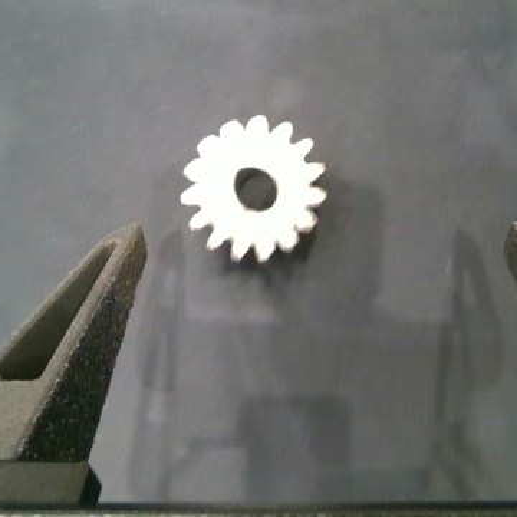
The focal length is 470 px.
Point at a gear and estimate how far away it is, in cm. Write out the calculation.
Location: (254, 150)
Edge pixels: (204, 138), (297, 232)
Apparent size = √((297 − 204)² + (232 − 138)²) = 132 px
Actual size ≈ 4.0 cm
Distance = focal length × actual size / apparent size = 470 × 4.0 / 132 = 14.2 cm
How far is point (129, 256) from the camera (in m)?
0.111
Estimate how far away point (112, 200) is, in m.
0.166
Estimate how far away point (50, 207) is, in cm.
16.6
